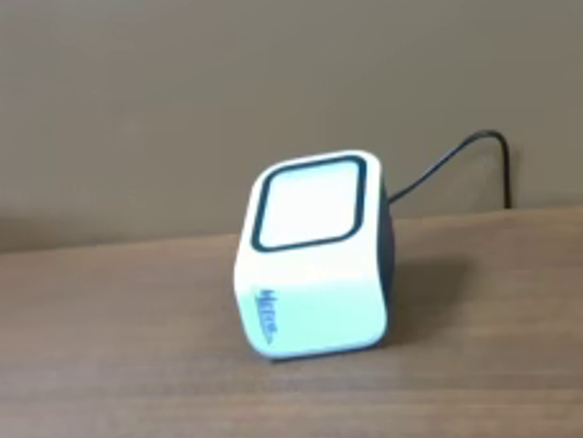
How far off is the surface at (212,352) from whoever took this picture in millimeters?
Around 553 millimeters.

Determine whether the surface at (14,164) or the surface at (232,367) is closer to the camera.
The surface at (232,367).

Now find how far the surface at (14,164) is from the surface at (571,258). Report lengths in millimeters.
Around 518 millimeters.

